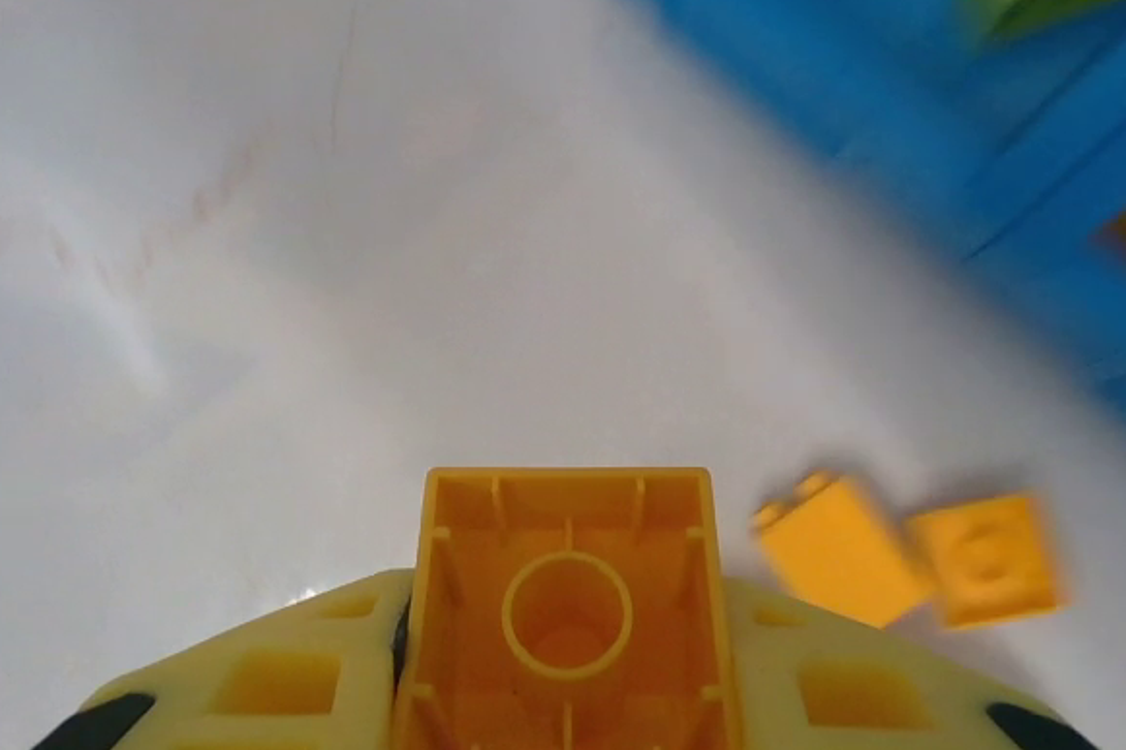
the orange lego near (989, 551) span across: 3.4 centimetres
